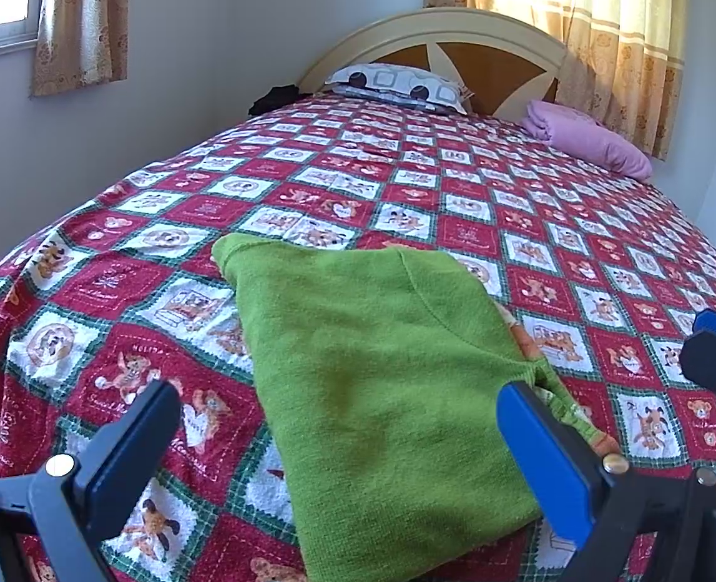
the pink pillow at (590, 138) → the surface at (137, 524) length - 1700 mm
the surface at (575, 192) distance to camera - 838 mm
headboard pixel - (471, 47)
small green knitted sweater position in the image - (377, 391)
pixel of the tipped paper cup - can't see any tipped paper cup
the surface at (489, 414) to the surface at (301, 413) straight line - 117 mm
